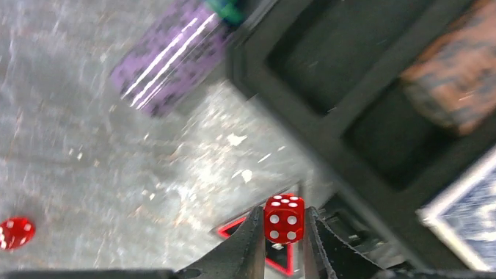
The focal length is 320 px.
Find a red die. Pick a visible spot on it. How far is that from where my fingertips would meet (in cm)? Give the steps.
Where the fingertips would meet: at (284, 212), depth ~ 15.0 cm
Red die: at (284, 208), depth ~ 13.6 cm
Ahead = object depth - fingertip depth = 13.6 - 15.0 = -1.4 cm
Right of the fingertips ~ 0.0 cm
Down from the fingertips ~ -0.3 cm
Distance = sqrt(ahead**2 + right**2 + down**2) = sqrt((-1.4)**2 + 0.0**2 + (-0.3)**2) = 1.4 cm
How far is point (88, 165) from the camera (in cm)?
22.9
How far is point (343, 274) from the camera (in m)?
0.072
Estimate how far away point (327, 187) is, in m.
0.209
